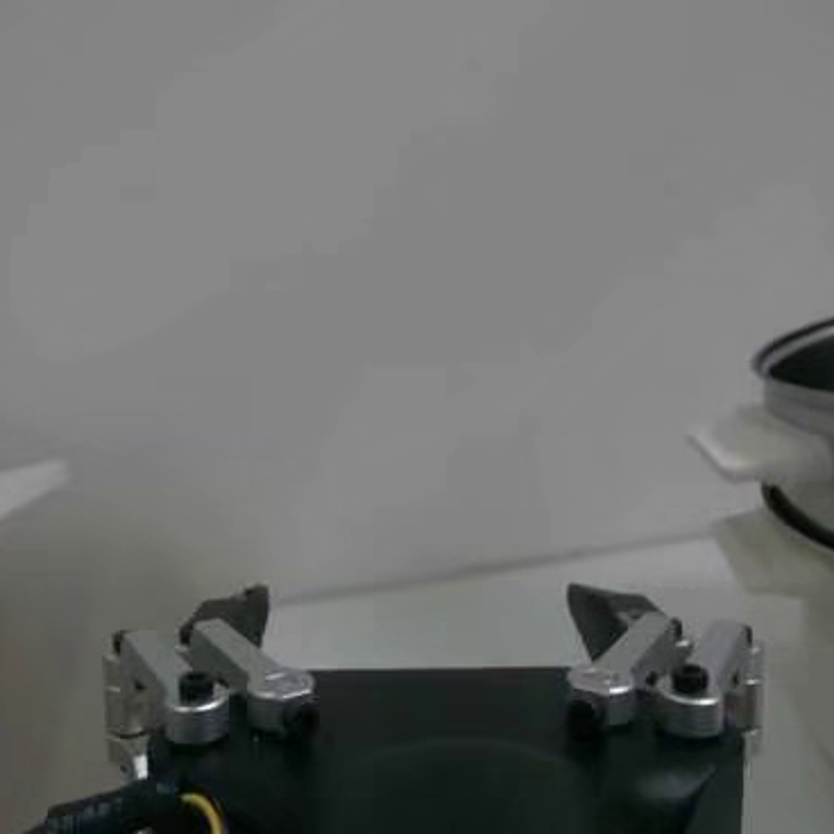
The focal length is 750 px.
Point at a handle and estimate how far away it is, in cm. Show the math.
Location: (753, 447)
Edges: (694, 445), (828, 445)
Span in the image = 828 - 694 = 134 px
Actual span ≈ 6.3 cm
Depth = focal length * actual span / span in the image = 750 * 6.3 / 134 = 35.3 cm
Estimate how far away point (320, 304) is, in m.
0.703
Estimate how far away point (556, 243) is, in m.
0.665
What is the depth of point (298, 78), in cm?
65.7
